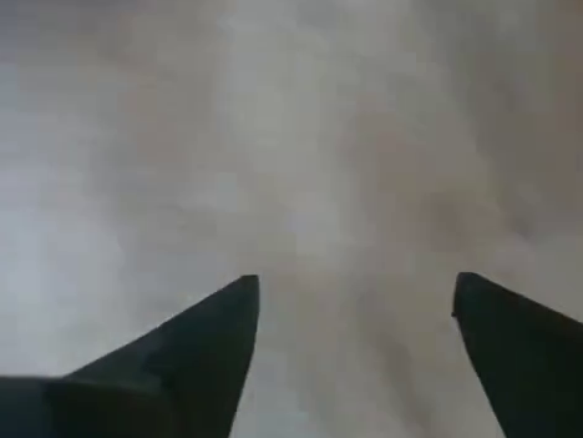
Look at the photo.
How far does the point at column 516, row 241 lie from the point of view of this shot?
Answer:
That's 17.0 centimeters.
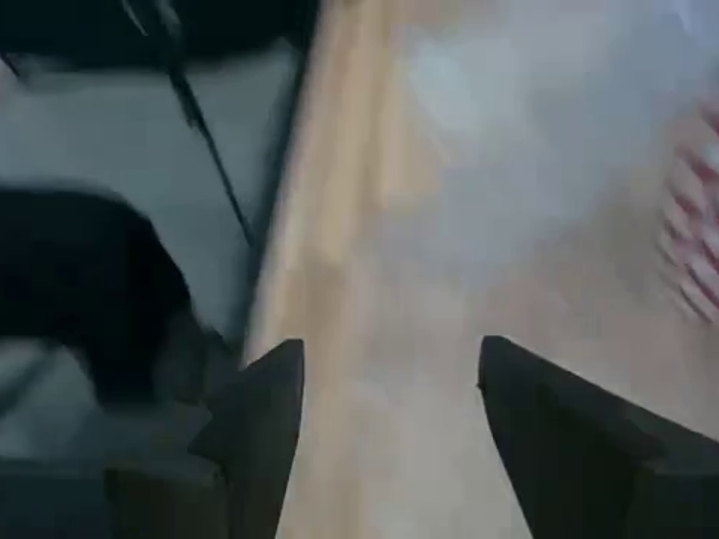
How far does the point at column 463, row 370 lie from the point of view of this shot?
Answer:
That's 22.3 centimeters.
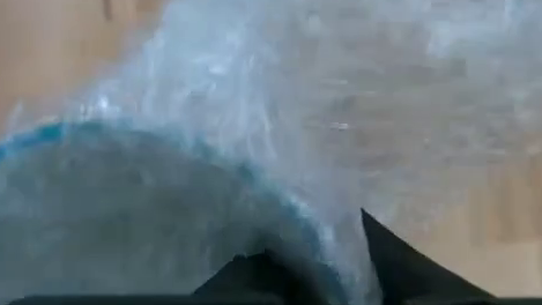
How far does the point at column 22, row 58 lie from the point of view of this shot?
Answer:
That's 20.5 centimeters.
